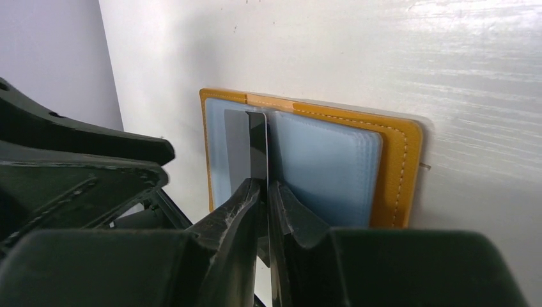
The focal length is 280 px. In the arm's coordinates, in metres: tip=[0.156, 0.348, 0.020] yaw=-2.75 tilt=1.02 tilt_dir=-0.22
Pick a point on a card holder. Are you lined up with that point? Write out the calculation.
Card holder: pixel (332, 142)
Going straight down, the gripper lands at: (264, 186)
Gap right in the image ≈ 0.041 m
Gap up in the image ≈ 0.037 m
Image right, in the arm's axes = (cos(yaw), sin(yaw)) = (cos(-2.75), sin(-2.75)) = (-0.924, -0.382)
Image up, in the arm's axes = (-sin(yaw), cos(yaw)) = (0.382, -0.924)
Move = gap right · image right + gap up · image up = 0.041 · (-0.924, -0.382) + 0.037 · (0.382, -0.924) = (-0.024, -0.050) m
Target = tip + move = (0.156, 0.348) + (-0.024, -0.050) = (0.132, 0.298) m
Distance to move = √((-0.024)² + (-0.050)²) = 0.055 m
Lined up (within 0.02 m)? 0.055 ≥ 0.02, so no
